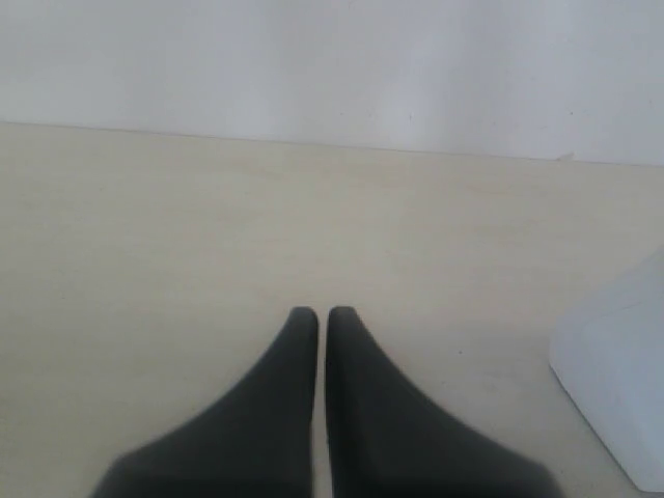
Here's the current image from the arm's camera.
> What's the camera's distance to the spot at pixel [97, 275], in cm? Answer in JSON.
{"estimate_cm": 42.4}
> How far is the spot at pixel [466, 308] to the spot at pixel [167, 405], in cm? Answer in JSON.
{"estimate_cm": 24.3}
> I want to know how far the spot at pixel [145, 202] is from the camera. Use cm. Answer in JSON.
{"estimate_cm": 52.6}
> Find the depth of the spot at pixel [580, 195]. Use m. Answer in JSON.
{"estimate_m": 0.630}
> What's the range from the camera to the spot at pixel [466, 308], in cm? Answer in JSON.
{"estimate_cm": 42.7}
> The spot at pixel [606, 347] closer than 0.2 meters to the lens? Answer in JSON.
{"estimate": false}
